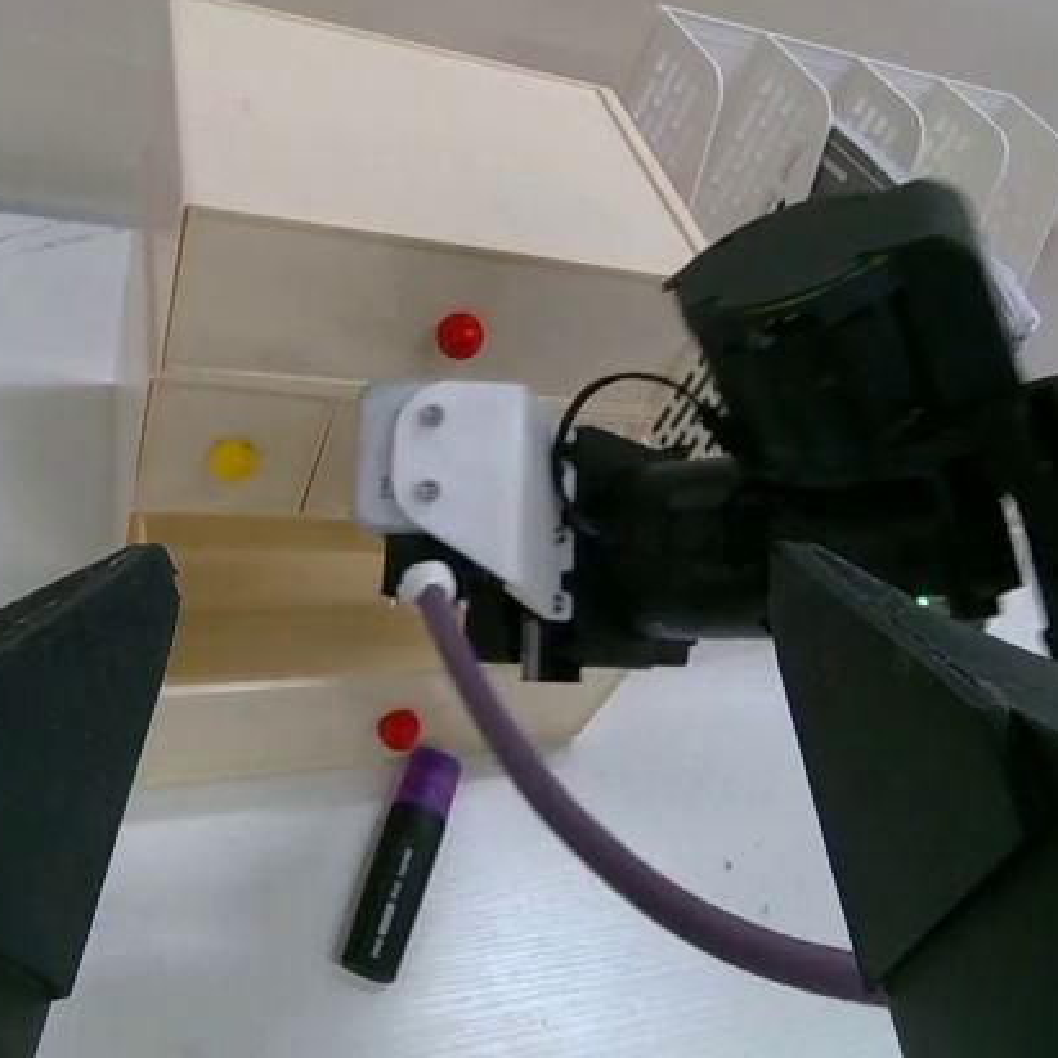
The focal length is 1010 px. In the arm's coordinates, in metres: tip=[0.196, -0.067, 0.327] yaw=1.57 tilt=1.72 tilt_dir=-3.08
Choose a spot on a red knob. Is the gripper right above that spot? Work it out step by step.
Red knob: pixel (459, 335)
Where the gripper would land: below the picture
Gap right in the picture: about 0.029 m
Gap up in the picture: about 0.230 m
Picture right, in the arm's axes = (cos(yaw), sin(yaw)) = (cos(1.57), sin(1.57)) = (0.001, 1.000)
Picture up, in the arm's axes = (-sin(yaw), cos(yaw)) = (-1.000, 0.001)
Move = gap right * picture right + gap up * picture up = 0.029 * (0.001, 1.000) + 0.230 * (-1.000, 0.001) = (-0.230, 0.029) m
New position = tip + move = (0.196, -0.067) + (-0.230, 0.029) = (-0.034, -0.038) m
Distance to move = sqrt((-0.230)^2 + 0.029^2) = 0.232 m
Lined up (within 0.02 m)? 0.232 >= 0.02, so no
